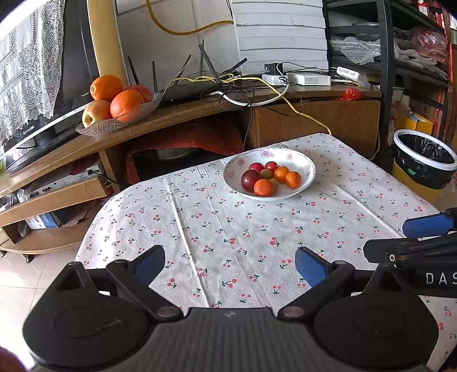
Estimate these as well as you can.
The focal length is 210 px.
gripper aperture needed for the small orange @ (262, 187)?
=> 3.2 centimeters
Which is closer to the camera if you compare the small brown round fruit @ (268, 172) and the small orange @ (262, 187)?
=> the small orange
